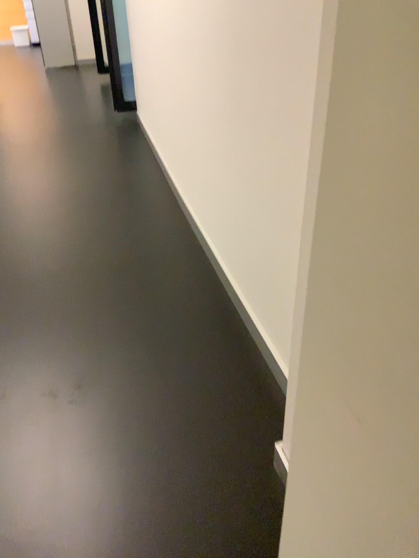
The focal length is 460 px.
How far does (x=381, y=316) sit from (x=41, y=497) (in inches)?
43.6

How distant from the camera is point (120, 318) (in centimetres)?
182

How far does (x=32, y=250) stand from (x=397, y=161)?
217 cm

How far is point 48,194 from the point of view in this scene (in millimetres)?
2881

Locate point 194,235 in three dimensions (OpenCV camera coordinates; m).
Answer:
(-0.07, -0.19, 2.34)

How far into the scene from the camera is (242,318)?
177cm

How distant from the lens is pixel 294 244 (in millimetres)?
1206

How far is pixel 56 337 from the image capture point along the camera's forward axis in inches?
68.0

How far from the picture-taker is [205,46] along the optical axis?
5.65ft

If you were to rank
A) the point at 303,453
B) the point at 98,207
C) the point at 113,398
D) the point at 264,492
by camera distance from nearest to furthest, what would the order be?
the point at 303,453 → the point at 264,492 → the point at 113,398 → the point at 98,207

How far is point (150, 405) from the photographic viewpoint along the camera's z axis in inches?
57.0

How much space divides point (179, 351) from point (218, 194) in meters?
0.64

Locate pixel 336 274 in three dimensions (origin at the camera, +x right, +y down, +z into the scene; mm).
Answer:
(142, 2, 517)

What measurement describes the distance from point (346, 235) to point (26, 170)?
3187mm

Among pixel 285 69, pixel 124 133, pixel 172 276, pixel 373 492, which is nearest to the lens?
pixel 373 492

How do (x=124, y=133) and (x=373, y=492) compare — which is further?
(x=124, y=133)

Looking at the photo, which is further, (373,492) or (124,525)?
(124,525)

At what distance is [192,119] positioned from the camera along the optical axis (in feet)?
6.84

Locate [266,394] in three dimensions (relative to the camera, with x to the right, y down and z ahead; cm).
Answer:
(18, 38, 146)

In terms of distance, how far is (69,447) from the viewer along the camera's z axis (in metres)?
1.32

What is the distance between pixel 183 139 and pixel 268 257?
1.12m

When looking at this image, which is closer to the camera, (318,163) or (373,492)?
(373,492)

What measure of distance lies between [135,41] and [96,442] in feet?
9.67
